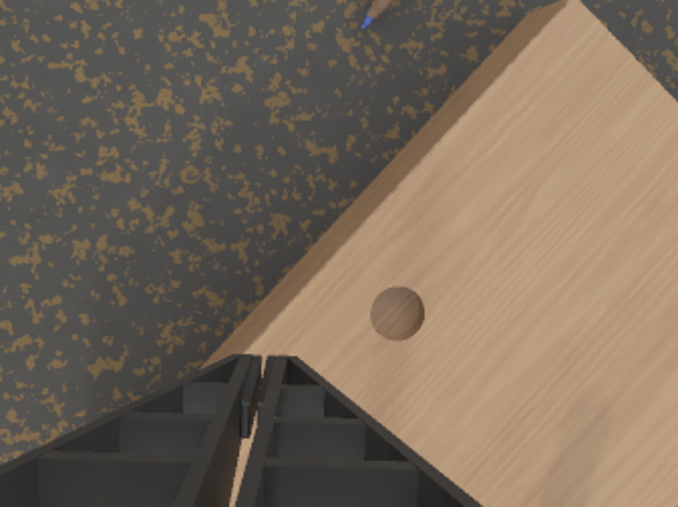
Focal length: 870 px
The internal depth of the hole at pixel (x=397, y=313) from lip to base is 0.6 cm.
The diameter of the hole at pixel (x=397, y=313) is 1.4 cm.
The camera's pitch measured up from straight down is 10°.
